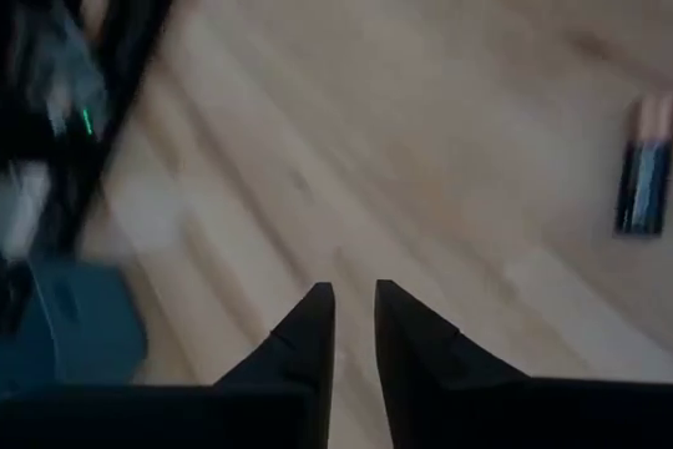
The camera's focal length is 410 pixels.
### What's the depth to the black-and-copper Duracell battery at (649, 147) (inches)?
5.7

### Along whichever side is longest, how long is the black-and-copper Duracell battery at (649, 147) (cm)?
5.1

